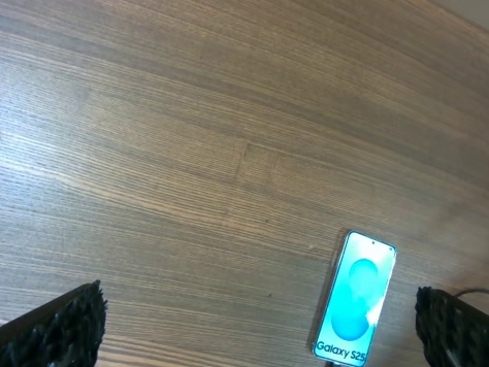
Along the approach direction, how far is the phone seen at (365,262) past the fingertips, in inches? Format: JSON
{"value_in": 9.6}
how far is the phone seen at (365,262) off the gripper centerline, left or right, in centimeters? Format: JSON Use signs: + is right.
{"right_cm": 11.6}
